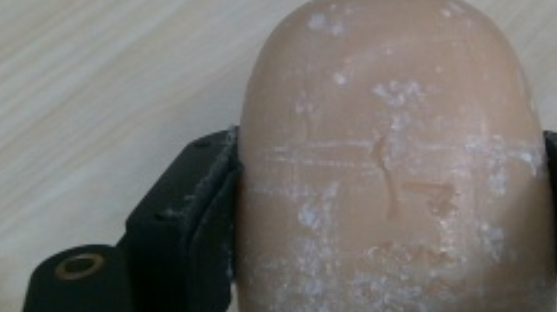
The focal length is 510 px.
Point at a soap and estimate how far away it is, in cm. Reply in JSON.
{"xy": [397, 261], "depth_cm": 7.4}
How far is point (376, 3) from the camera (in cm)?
9.0
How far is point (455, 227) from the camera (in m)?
0.08
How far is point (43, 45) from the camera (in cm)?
18.1
